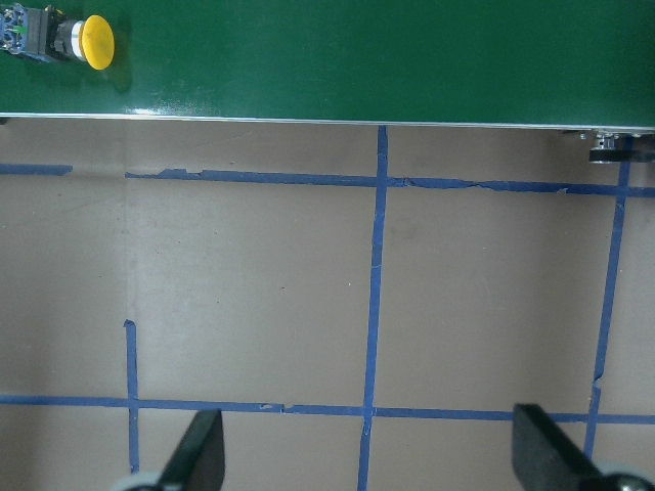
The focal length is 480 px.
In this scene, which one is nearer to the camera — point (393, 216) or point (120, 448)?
point (393, 216)

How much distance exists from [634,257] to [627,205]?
53mm

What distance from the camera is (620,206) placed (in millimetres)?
469

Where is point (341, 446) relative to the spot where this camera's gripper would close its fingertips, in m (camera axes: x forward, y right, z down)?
(0.345, 0.001, 0.156)

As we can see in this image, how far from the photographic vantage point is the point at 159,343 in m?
0.487

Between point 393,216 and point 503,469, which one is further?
point 503,469

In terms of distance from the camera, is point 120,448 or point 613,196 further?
point 120,448

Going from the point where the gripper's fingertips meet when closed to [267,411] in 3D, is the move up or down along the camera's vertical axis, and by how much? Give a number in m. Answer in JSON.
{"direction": "down", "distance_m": 0.117}

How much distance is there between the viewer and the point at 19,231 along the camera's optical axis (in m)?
0.469

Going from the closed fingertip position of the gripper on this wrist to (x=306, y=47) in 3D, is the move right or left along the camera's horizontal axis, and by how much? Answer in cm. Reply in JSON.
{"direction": "left", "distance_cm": 3.0}

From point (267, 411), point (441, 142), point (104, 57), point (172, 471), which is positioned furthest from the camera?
point (267, 411)

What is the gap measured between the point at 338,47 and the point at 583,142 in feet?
0.848

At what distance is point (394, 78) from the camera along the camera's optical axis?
0.382 metres

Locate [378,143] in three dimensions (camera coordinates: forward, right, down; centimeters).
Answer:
(45.9, 4.7, -9.8)

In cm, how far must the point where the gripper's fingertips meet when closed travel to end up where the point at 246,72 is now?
30.6

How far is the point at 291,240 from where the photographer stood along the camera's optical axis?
47.3 cm

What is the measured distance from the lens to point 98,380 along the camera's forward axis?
0.493m

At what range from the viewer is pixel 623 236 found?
0.473 meters

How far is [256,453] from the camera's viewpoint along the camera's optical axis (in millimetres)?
506

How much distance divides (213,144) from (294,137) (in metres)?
0.078

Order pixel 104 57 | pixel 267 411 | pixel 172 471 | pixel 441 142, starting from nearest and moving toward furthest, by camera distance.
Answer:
1. pixel 172 471
2. pixel 104 57
3. pixel 441 142
4. pixel 267 411

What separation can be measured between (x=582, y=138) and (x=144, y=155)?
0.421 m

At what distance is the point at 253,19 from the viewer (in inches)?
14.78

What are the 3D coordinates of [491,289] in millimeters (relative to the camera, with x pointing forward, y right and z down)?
(481, 164, 45)

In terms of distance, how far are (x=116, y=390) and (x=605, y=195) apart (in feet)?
1.747

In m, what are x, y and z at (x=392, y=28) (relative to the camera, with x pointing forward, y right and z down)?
(0.377, 0.050, -0.173)

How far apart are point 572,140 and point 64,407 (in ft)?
1.905
